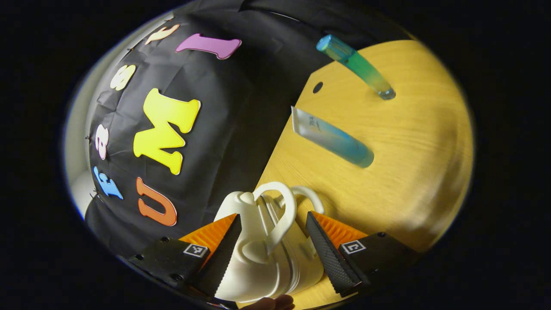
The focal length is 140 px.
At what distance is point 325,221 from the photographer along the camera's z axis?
0.112 meters

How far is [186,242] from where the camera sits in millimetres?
63

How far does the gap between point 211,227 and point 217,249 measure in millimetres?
33

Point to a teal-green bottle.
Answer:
(357, 66)

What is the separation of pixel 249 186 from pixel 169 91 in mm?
568

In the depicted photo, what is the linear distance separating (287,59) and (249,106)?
298 mm

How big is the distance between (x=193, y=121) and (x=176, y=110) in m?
0.099

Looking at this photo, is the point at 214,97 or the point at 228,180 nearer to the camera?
the point at 214,97

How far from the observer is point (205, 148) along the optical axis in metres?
0.457

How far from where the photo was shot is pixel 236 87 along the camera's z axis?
431 millimetres

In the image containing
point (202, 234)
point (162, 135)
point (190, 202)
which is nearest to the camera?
point (202, 234)

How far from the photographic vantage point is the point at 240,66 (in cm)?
40.9

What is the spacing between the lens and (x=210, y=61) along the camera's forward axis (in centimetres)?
37.0

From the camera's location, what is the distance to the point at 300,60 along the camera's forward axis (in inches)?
17.73

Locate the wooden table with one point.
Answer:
(409, 142)

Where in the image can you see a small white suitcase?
(258, 258)

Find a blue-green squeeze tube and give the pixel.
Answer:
(331, 138)

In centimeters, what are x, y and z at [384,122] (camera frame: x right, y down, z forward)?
(18.5, -6.5, 16.7)

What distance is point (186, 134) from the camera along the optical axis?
1.407 ft

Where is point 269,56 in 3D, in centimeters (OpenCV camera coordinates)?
(-2.3, -47.0, 41.9)

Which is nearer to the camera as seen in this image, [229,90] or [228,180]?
[229,90]
